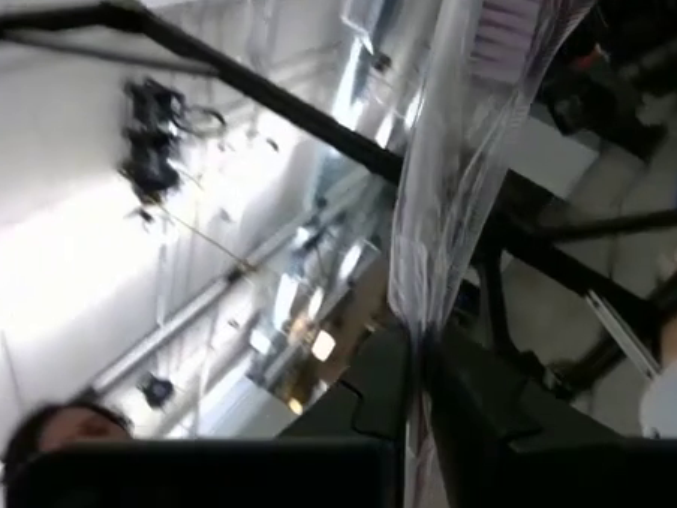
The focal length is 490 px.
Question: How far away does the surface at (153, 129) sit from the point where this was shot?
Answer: 281.6 cm

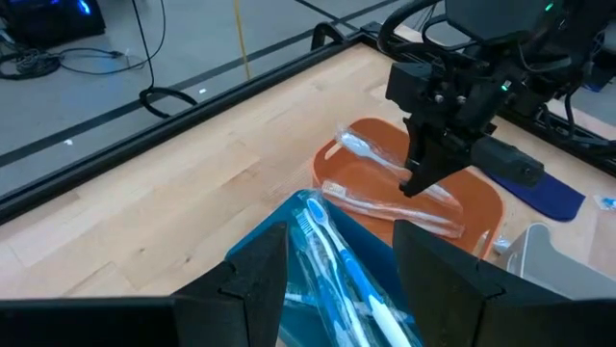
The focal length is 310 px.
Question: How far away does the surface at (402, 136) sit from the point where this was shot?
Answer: 39.9 cm

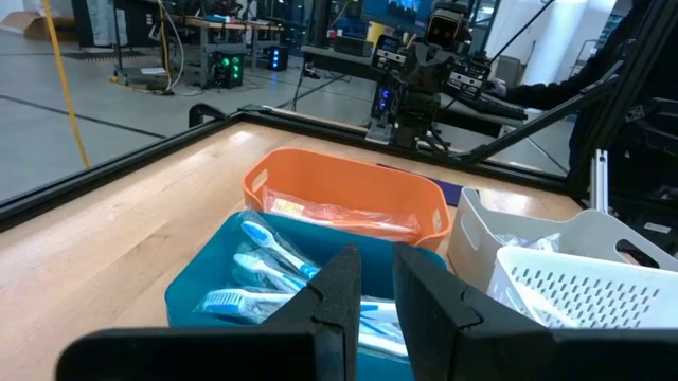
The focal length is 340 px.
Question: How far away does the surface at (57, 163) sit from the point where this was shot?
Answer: 212.1 cm

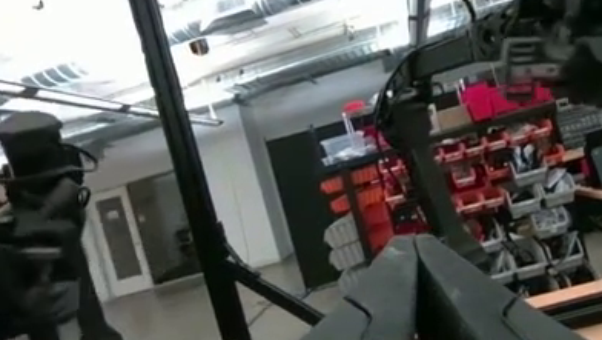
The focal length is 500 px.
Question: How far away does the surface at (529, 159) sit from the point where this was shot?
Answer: 223.7 cm

